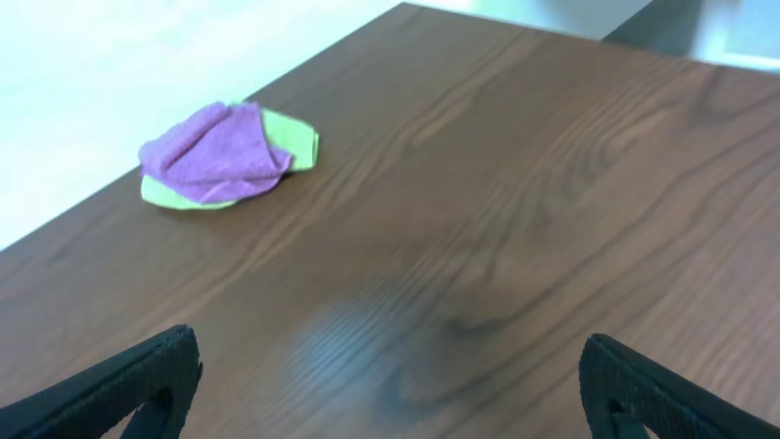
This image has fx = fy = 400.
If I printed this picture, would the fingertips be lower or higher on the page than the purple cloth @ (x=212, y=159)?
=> Lower
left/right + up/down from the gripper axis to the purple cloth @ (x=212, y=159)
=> Left 7.8 inches, down 2.1 inches
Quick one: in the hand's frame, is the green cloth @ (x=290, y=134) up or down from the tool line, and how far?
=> Down 1.5 inches
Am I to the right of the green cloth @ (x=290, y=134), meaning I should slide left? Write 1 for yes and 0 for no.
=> 1
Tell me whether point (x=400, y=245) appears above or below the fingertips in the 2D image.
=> Above
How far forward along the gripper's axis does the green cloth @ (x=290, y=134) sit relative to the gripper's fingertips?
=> Approximately 16.4 inches
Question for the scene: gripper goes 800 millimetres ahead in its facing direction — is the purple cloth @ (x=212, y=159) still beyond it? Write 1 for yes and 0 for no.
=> 0
